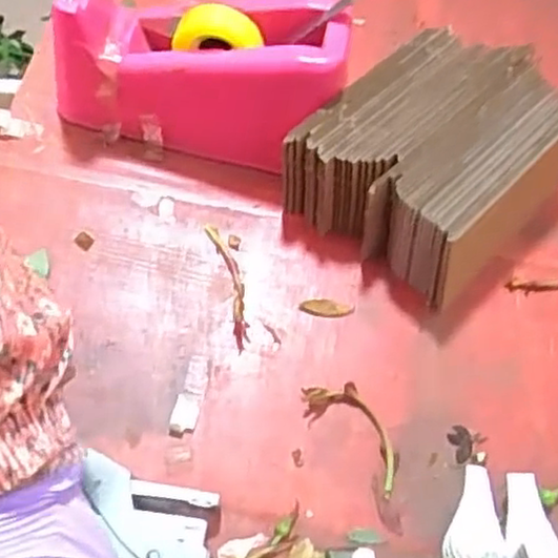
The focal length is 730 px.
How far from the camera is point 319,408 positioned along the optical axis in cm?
45.9

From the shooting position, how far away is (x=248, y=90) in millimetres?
479

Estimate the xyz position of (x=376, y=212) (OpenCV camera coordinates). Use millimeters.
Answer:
(62, -42, 465)

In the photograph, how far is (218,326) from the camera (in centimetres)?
48.2

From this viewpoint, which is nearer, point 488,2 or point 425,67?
point 425,67

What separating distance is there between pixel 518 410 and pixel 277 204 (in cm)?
21.5

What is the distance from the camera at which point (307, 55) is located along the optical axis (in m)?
0.454

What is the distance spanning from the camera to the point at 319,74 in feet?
1.512

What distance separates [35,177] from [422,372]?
0.308 metres

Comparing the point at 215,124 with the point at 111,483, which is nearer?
the point at 111,483

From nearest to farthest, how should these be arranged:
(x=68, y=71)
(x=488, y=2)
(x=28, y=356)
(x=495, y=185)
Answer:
(x=28, y=356), (x=495, y=185), (x=68, y=71), (x=488, y=2)

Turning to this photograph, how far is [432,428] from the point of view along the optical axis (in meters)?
0.460

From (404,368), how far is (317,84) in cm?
19.0

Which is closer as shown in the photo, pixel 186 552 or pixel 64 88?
pixel 186 552

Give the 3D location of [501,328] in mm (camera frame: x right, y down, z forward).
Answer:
(150, 33, 495)

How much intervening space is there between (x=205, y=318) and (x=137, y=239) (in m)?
0.078

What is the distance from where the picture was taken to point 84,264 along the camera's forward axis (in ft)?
1.633

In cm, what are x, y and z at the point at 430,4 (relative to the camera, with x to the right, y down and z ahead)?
(12.5, -22.7, 61.9)

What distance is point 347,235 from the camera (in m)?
0.515

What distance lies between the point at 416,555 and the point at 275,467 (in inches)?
3.81

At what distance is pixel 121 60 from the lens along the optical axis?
492 mm

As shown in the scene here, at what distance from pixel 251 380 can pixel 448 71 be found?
240mm

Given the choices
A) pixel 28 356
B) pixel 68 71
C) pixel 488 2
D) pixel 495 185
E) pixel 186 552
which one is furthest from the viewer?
pixel 488 2
